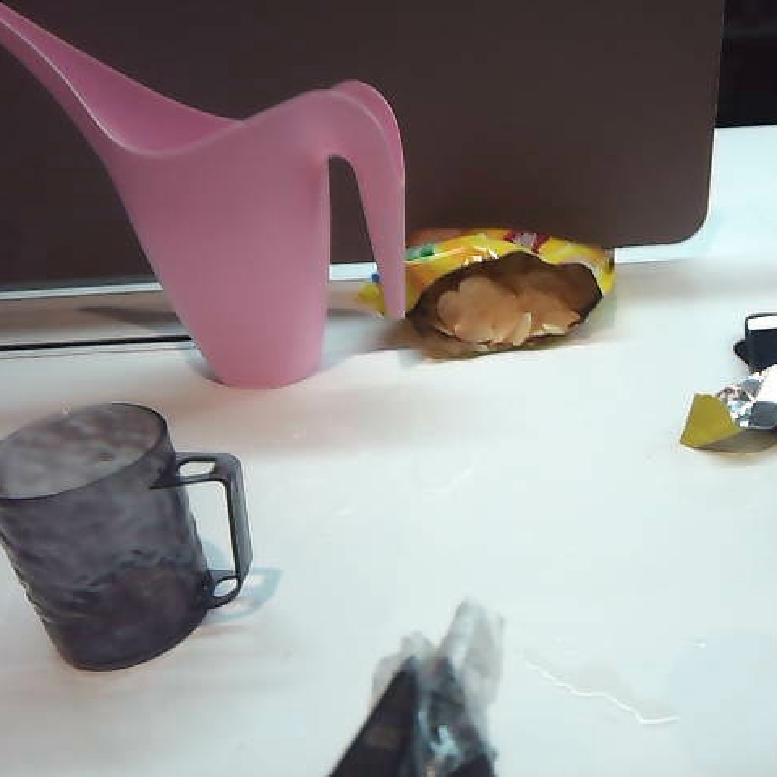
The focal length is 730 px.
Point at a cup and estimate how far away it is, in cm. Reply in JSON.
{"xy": [83, 494], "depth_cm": 29.3}
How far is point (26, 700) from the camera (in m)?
0.32
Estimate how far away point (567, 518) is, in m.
0.41
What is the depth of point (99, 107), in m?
0.52
